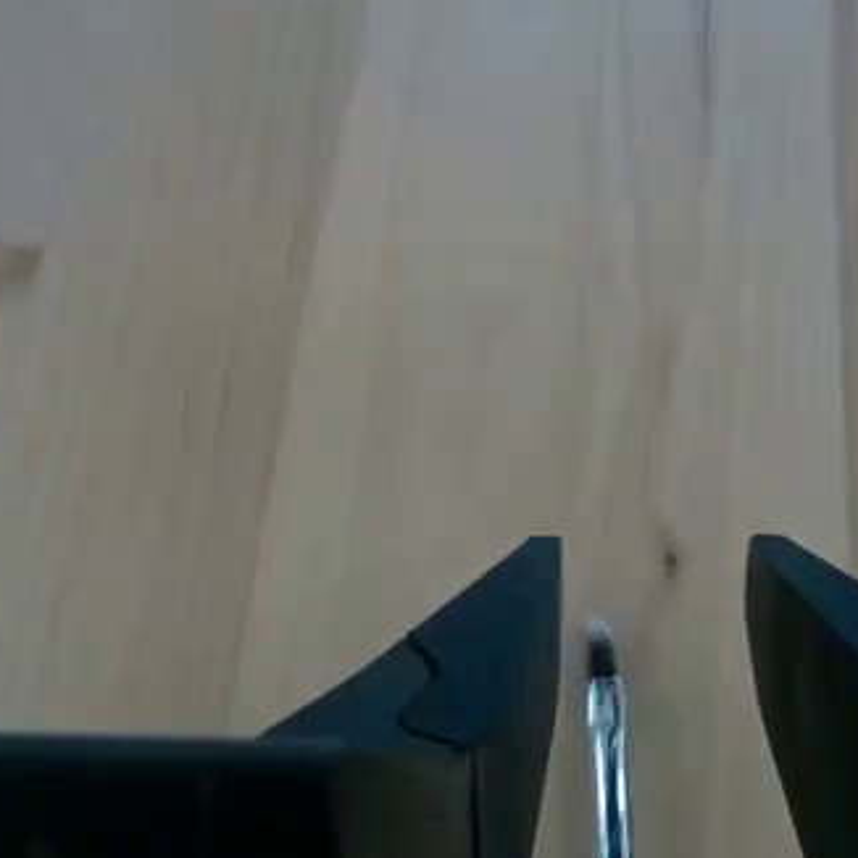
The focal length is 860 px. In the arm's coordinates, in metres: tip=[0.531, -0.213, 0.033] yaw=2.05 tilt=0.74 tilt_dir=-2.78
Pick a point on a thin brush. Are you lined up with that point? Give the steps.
Thin brush: at (609, 738)
Spot straight below the gripper: (609, 611)
Error right in the picture ≈ 0.000 m
Error up in the picture ≈ -0.018 m
Picture right, in the arm's axes = (cos(yaw), sin(yaw)) = (cos(2.05), sin(2.05)) = (-0.461, 0.887)
Picture up, in the arm's axes = (-sin(yaw), cos(yaw)) = (-0.887, -0.461)
Move = error right × picture right + error up × picture up = 0.000 × (-0.461, 0.887) + (-0.018) × (-0.887, -0.461) = (0.016, 0.008) m
Goal = tip + move = (0.531, -0.213) + (0.016, 0.008) = (0.547, -0.205) m
Distance to move = √(0.016² + 0.008²) = 0.018 m
Lined up (within 0.02 m)? 0.018 < 0.02, so yes
